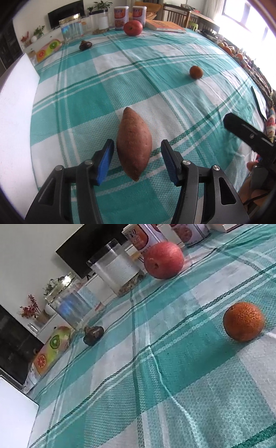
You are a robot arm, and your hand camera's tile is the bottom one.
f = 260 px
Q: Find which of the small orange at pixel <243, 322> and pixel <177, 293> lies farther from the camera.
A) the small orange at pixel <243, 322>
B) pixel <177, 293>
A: B
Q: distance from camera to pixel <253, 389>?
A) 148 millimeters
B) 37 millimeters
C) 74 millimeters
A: A
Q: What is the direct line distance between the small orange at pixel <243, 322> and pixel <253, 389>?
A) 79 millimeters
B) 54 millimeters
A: B
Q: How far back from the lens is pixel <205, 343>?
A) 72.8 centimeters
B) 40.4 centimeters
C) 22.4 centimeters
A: C
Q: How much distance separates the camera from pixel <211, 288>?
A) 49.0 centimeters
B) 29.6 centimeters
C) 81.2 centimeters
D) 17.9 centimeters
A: B
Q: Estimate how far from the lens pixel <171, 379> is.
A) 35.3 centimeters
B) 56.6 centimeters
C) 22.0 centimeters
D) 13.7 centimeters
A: C
